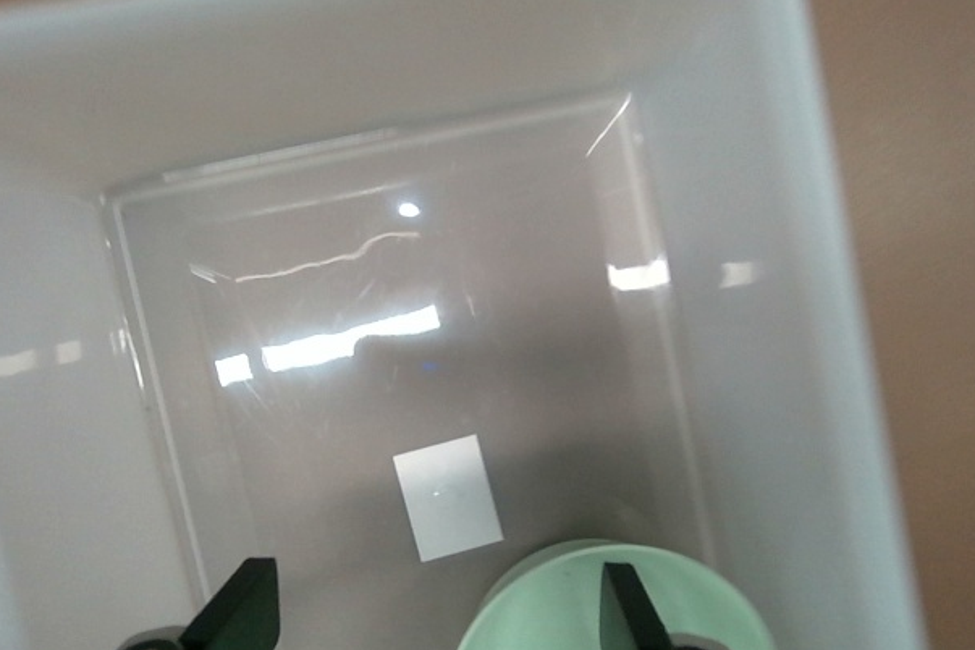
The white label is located 9.7cm from the end effector's fingertips.
